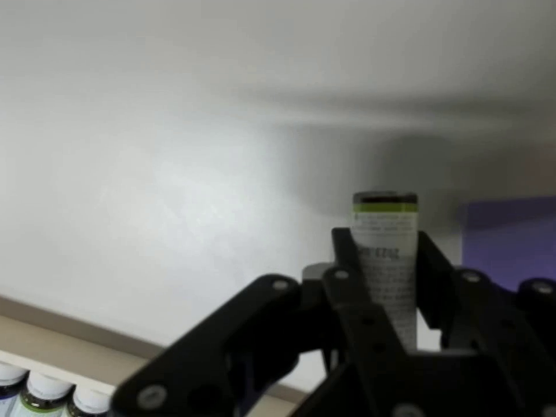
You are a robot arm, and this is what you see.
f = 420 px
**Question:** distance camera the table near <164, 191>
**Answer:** 20.2cm

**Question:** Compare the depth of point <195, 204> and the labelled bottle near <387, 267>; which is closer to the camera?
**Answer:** The labelled bottle near <387, 267>

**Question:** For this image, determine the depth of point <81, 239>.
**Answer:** 21.4cm

